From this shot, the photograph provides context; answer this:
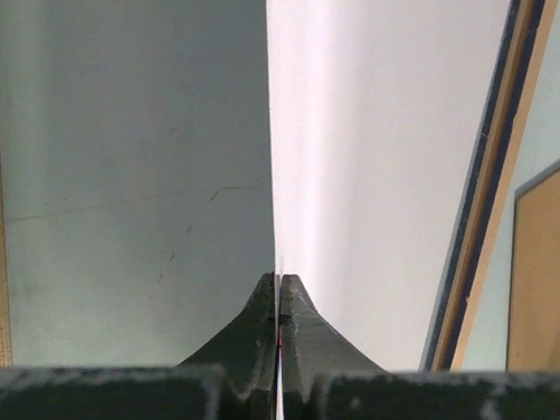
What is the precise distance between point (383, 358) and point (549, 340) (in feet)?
0.945

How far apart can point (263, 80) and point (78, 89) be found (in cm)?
8.2

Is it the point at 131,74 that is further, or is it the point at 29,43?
the point at 131,74

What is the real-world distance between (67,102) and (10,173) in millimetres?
34

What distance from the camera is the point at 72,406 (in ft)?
0.107

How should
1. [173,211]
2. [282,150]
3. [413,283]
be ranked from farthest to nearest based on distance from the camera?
[413,283] → [282,150] → [173,211]

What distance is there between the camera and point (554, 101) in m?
0.383

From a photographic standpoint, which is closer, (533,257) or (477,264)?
(477,264)

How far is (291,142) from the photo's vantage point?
245 millimetres

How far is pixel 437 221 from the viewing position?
33.4 cm

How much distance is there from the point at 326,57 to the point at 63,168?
0.134m

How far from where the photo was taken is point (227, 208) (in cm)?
23.7

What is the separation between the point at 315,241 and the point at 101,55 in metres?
0.148

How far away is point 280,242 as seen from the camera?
0.857 feet

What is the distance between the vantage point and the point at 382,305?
0.328m

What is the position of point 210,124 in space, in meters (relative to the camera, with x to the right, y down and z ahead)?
(-0.031, -0.039, 0.219)

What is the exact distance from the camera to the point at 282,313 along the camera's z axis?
10.9cm

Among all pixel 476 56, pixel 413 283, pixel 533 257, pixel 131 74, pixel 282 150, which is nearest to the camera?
pixel 131 74

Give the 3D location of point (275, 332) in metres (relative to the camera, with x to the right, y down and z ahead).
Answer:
(-0.001, 0.025, 0.097)

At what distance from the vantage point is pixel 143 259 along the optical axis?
220 millimetres

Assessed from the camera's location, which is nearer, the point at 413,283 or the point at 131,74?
the point at 131,74

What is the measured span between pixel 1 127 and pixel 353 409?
182 millimetres

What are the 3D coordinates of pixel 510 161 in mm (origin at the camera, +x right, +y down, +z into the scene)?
(163, -34, 338)
